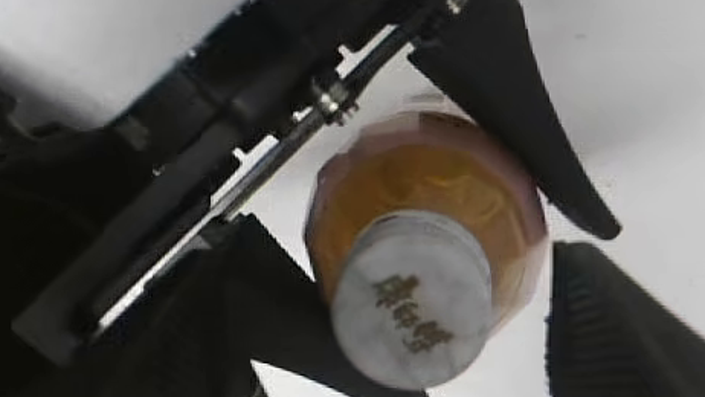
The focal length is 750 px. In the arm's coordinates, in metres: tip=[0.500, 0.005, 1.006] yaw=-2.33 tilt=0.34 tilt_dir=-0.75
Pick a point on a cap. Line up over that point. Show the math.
Cap: at (412, 316)
Spot straight below the gripper: (391, 277)
Gap right in the image ≈ 0.004 m
Gap up in the image ≈ -0.007 m
Image right, in the arm's axes = (cos(yaw), sin(yaw)) = (cos(-2.33), sin(-2.33)) = (-0.688, -0.725)
Image up, in the arm's axes = (-sin(yaw), cos(yaw)) = (0.725, -0.688)
Move = gap right × image right + gap up × image up = 0.004 × (-0.688, -0.725) + (-0.007) × (0.725, -0.688) = (-0.008, 0.002) m
Goal = tip + move = (0.500, 0.005) + (-0.008, 0.002) = (0.492, 0.007) m
Distance to move = √((-0.008)² + 0.002²) = 0.008 m
Lined up already (within 0.02 m)? 0.008 < 0.02, so yes
